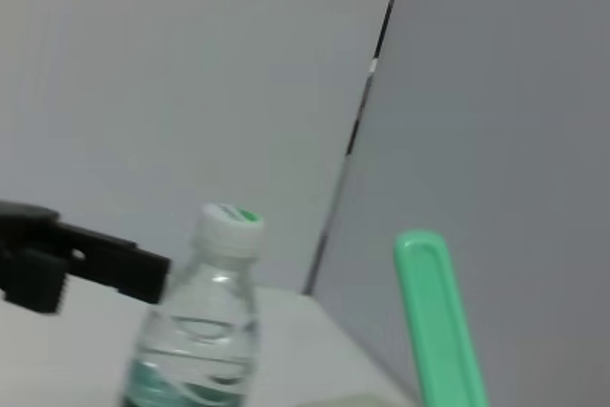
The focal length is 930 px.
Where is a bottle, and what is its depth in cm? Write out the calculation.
Position in the image: (193, 364)
Opposite edges: (129, 369), (242, 401)
Size in pixels = √((242 − 129)² + (401 − 369)²) = 117 px
Physical size ≈ 5.6 cm
Distance from the camera = focal length × physical size ÷ size in pixels = 930 × 5.6 ÷ 117 = 44.5 cm
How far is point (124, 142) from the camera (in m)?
0.840
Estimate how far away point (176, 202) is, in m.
0.873
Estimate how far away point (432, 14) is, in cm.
81.2
